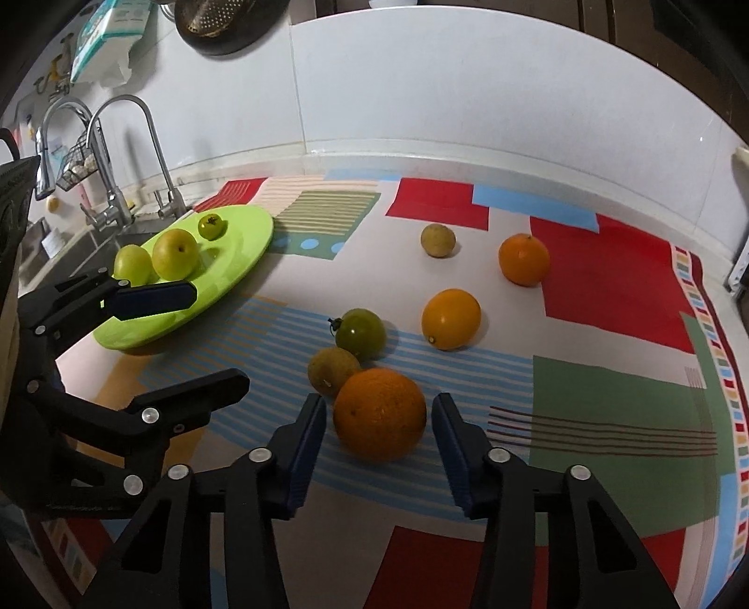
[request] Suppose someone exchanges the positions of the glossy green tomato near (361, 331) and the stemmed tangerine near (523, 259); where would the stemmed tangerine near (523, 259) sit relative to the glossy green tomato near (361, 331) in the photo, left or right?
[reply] Left.
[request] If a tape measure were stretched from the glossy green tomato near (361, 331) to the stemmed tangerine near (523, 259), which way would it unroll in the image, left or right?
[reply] Right.
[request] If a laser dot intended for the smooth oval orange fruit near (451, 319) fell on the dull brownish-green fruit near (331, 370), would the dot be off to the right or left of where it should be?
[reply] Left.
